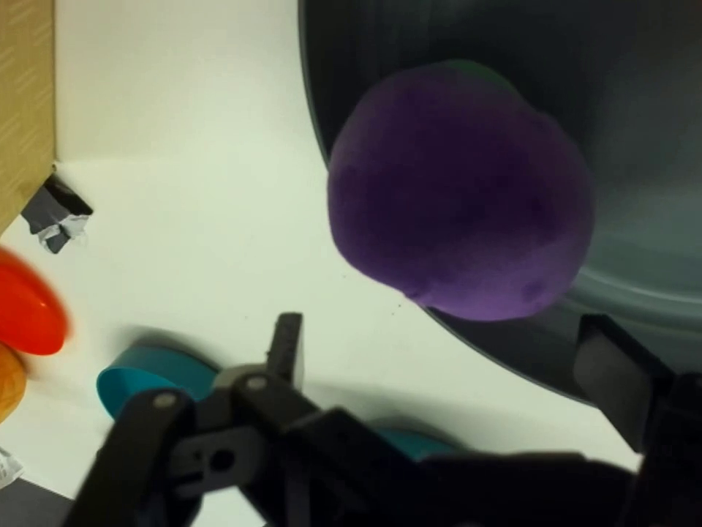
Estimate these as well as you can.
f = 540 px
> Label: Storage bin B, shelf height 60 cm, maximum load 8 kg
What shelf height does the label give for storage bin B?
60 cm
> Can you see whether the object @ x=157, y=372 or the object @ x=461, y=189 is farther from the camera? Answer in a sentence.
The object @ x=157, y=372 is deeper.
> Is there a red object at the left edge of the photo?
Yes, a shiny red object is partly visible at the left edge.
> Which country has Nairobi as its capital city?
Kenya
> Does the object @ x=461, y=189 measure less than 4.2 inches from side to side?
yes
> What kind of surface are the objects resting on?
They are on a plain white surface, such as a tabletop.
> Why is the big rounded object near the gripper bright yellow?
The big rounded object is actually purple, not yellow.
